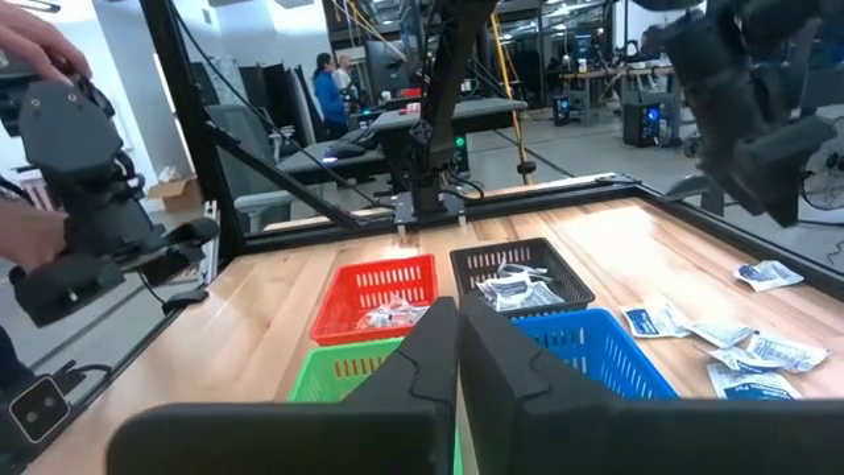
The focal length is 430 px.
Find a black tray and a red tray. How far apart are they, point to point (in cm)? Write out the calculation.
Black tray: at (476, 261), depth ≈ 48.9 cm
Red tray: at (367, 283), depth ≈ 49.1 cm
Offset across the image ≈ 12.7 cm
Depth offset = 49.1 - 48.9 = 0.2 cm
Distance = √(offset across the image² + depth offset²) = √(12.7² + 0.2²) = 12.7 cm
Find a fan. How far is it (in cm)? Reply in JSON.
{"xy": [822, 190], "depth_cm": 243.3}
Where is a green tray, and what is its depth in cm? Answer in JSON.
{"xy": [338, 367], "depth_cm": 34.0}
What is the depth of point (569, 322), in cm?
33.0
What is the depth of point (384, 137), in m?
1.034
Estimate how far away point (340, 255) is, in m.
0.698
